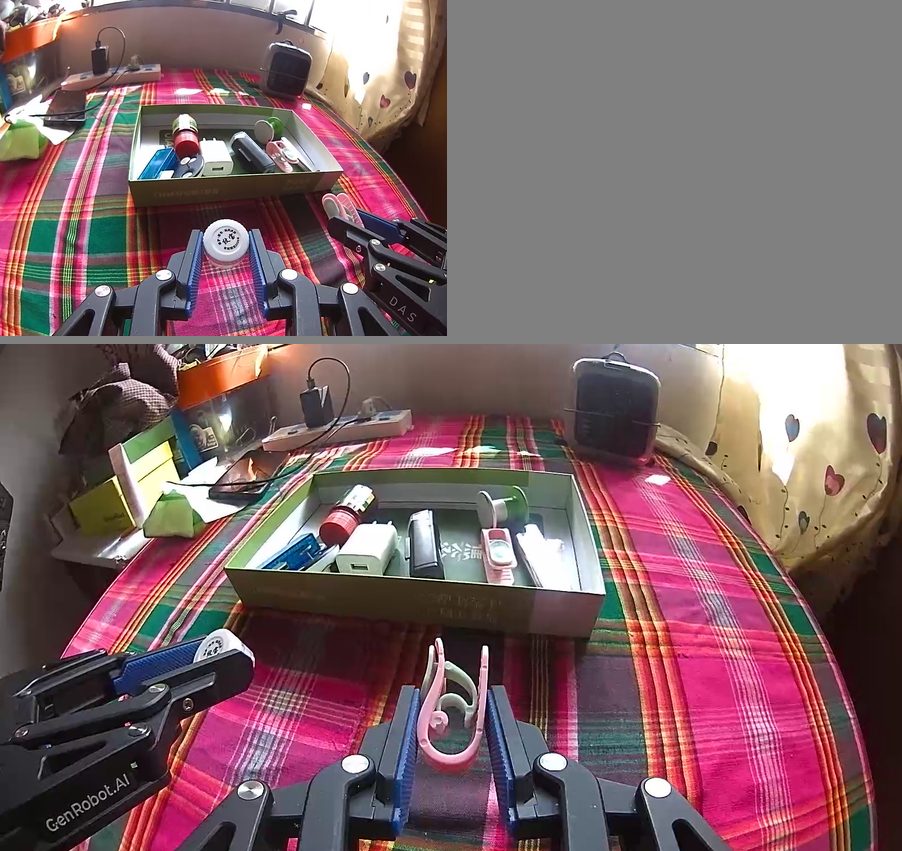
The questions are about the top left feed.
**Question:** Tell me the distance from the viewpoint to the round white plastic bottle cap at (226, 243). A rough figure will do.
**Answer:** 11 cm from the camera.

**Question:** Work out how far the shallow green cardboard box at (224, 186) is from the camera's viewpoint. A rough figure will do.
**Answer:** Maybe 19 cm.

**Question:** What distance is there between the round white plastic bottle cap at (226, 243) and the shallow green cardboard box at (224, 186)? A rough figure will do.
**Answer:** About 8 cm, straight-line.

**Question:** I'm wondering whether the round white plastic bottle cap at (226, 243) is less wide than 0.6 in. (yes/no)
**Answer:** no

